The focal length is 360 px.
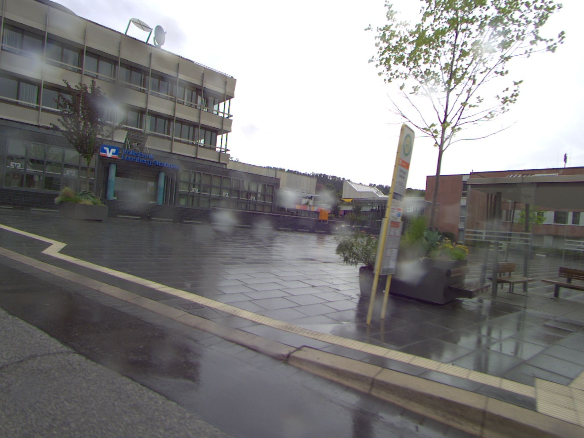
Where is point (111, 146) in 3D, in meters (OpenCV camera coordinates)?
(-15.27, -5.90, 31.64)

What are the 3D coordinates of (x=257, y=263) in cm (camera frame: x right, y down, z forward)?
(-100, 125, 1053)

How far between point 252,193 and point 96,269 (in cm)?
2858

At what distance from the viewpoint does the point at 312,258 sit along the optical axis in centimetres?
1317

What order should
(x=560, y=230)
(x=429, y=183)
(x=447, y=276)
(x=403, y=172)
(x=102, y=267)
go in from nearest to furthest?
1. (x=403, y=172)
2. (x=447, y=276)
3. (x=102, y=267)
4. (x=560, y=230)
5. (x=429, y=183)

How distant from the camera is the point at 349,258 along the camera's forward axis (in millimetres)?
7308

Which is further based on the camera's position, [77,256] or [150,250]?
[150,250]

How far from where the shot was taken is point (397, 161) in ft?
17.6

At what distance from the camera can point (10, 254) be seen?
27.5 feet

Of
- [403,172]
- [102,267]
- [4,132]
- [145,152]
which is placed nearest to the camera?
[403,172]

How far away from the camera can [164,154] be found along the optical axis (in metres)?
34.4

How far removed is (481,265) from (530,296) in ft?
6.22

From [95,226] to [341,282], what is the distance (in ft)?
46.0

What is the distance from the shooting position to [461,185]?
49946 millimetres

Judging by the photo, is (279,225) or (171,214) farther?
(279,225)

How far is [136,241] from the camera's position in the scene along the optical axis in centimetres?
1245

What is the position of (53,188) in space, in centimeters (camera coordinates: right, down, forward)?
(-1645, -200, 2582)

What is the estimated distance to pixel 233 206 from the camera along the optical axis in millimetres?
35136

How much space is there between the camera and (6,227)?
1236 centimetres

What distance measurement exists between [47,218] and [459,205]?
48.1 metres

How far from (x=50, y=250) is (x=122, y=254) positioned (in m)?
1.61

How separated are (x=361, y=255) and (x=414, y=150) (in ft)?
8.51

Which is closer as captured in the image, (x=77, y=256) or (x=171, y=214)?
(x=77, y=256)
